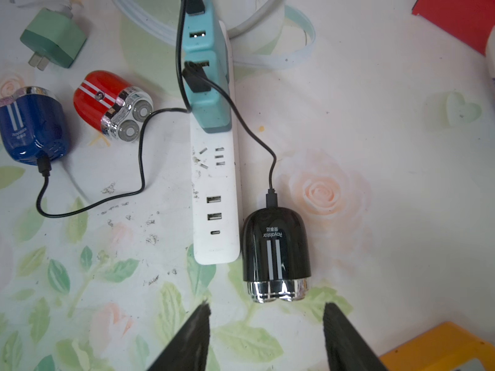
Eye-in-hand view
If the gripper stays where it is, which is closer to its fingertips, the blue shaver located at (29, 112) or the teal adapter located at (52, 36)?
=> blue shaver
Should the gripper move down or up in the image to line up with the white power strip located at (215, 148)?
=> up
As the image shows it, is the white power strip located at (215, 148) left or right of the teal adapter located at (52, 36)?
=> right
